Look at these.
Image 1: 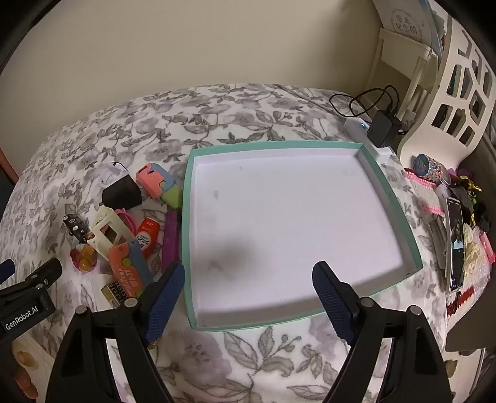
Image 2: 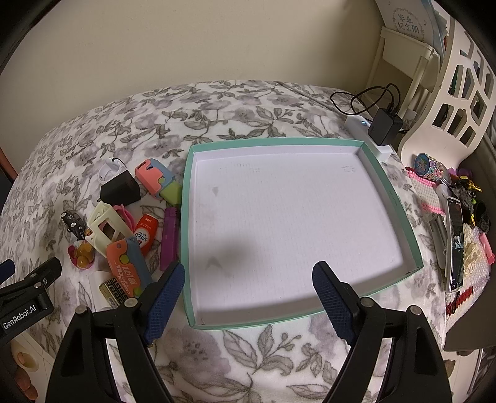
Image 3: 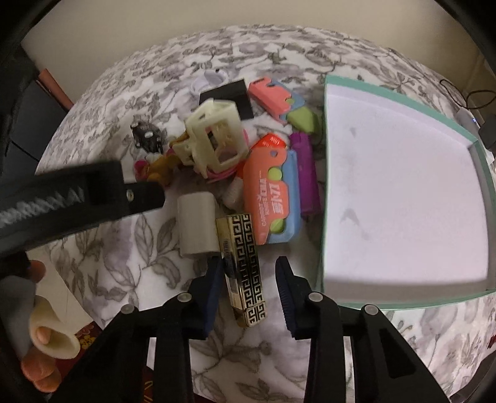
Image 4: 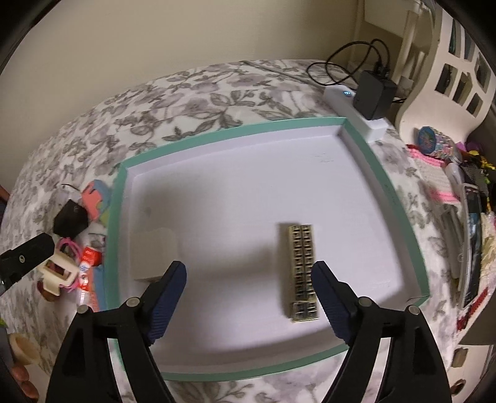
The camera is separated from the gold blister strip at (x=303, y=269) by 0.139 m.
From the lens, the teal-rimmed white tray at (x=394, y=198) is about 0.152 m away.
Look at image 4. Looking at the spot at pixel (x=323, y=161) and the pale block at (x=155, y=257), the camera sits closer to the pale block at (x=155, y=257).
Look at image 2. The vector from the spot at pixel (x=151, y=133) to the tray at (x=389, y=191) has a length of 0.425 m.
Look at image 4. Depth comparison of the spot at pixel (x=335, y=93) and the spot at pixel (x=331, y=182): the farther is the spot at pixel (x=335, y=93).
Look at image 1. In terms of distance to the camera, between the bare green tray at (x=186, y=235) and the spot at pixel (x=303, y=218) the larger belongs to the spot at pixel (x=303, y=218).
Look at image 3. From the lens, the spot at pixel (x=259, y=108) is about 0.195 m away.
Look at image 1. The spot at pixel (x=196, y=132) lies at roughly 0.318 m from the camera.
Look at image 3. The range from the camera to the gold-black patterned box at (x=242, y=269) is 0.115 m.
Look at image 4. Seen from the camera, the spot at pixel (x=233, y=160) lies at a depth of 0.207 m.
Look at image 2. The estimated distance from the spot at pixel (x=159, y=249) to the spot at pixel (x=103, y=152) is 0.272 m.
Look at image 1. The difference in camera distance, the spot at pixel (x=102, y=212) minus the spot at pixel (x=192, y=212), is -0.068 m.
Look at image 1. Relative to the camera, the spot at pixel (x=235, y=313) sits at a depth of 0.175 m.
